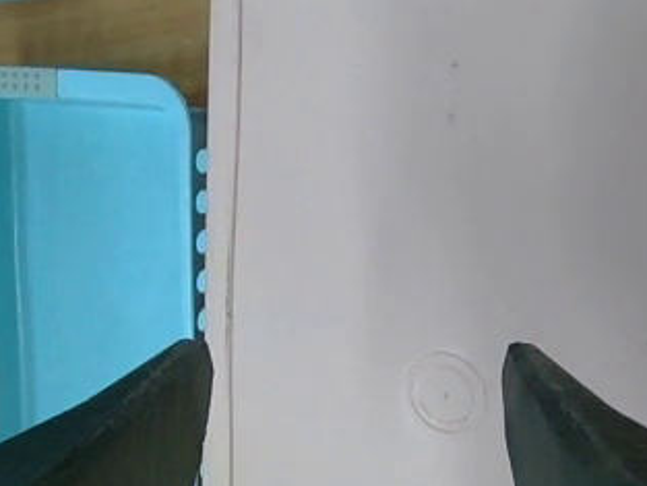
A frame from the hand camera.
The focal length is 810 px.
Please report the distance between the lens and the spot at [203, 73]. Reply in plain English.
About 37.9 centimeters.

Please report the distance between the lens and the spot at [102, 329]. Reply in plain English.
About 44.1 centimeters.

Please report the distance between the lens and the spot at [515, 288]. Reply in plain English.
About 22.4 centimeters.

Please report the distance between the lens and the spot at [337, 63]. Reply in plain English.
About 24.5 centimeters.

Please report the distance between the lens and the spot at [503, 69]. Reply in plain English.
About 21.7 centimeters.

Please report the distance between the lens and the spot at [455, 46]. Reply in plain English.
About 22.4 centimeters.

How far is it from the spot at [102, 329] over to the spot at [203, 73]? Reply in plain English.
That's roughly 15.3 centimeters.

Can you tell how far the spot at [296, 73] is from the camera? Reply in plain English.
25.3 centimeters, roughly.

